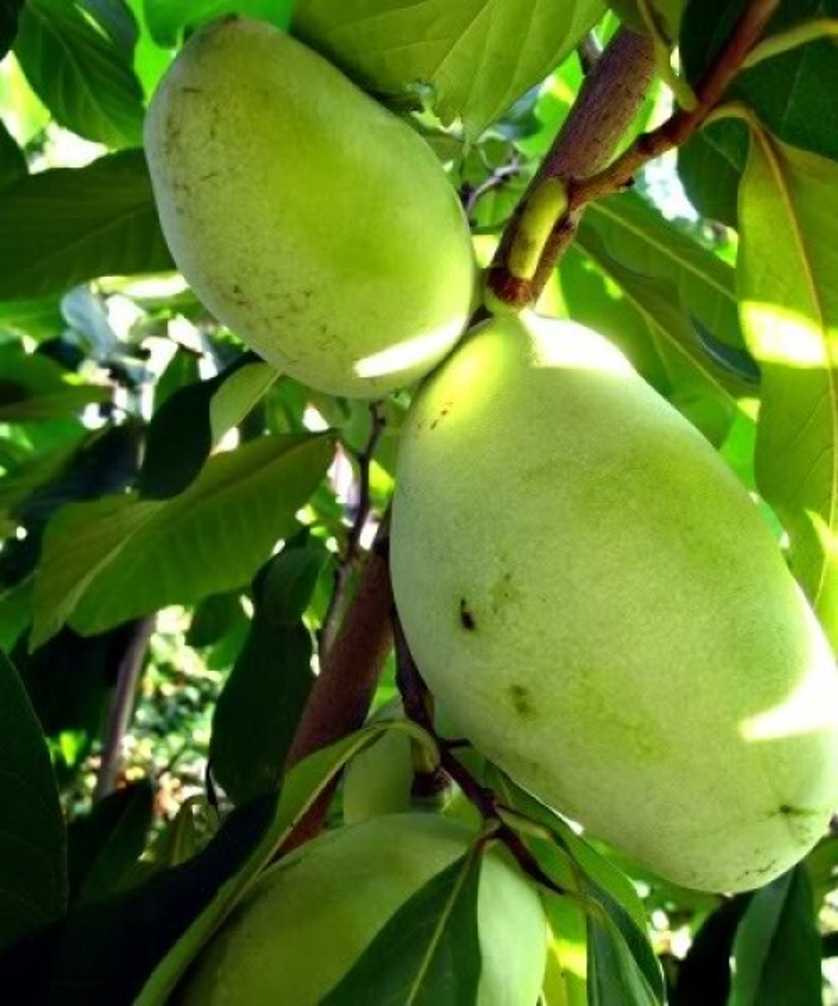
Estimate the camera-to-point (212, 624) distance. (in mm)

1017

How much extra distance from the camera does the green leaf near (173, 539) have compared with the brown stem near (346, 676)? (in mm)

222

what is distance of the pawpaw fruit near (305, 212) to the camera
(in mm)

512

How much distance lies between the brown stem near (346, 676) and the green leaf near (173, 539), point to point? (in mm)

238

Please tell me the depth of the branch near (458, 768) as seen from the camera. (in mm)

564

